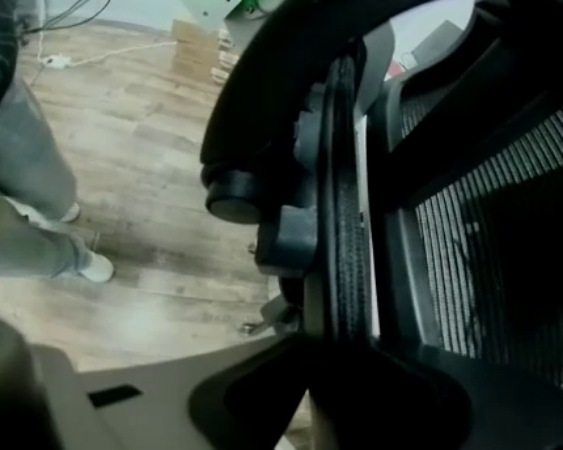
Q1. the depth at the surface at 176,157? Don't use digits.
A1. One thousand forty-five millimetres.

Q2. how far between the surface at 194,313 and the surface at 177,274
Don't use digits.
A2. One hundred ninety-two millimetres.

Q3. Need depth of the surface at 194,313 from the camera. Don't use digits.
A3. Eight hundred fifty-seven millimetres.

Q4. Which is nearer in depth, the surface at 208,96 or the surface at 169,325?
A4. The surface at 169,325.

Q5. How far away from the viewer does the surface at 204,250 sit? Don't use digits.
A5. Nine hundred sixty-six millimetres.

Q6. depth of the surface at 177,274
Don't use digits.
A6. Eight hundred eighty-four millimetres.

